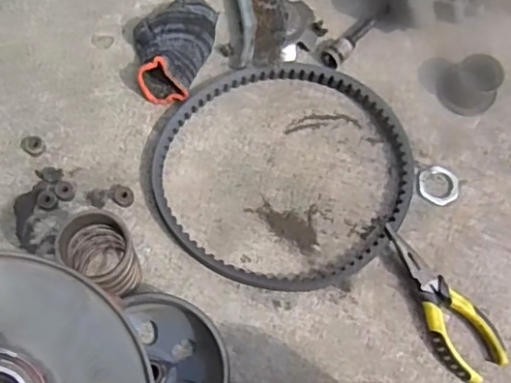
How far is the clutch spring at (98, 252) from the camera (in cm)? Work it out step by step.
Edge pixels: (62, 227), (141, 279)
True size ≈ 8.1 cm
Apparent size = √((141 − 62)² + (279 − 227)²) = 95 px
Focal length ≈ 600 px
Depth = focal length × true size / apparent size = 600 × 8.1 / 95 = 51.2 cm
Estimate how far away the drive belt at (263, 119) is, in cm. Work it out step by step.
Edge pixels: (146, 173), (416, 173)
True size ≈ 26.4 cm
Apparent size = 416 − 146 = 270 px
Depth = focal length × true size / apparent size = 600 × 26.4 / 270 = 58.7 cm
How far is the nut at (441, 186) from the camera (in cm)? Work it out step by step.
Edge pixels: (416, 186), (460, 186)
True size ≈ 4.4 cm
Apparent size = 460 − 416 = 44 px
Depth = focal length × true size / apparent size = 600 × 4.4 / 44 = 60.0 cm
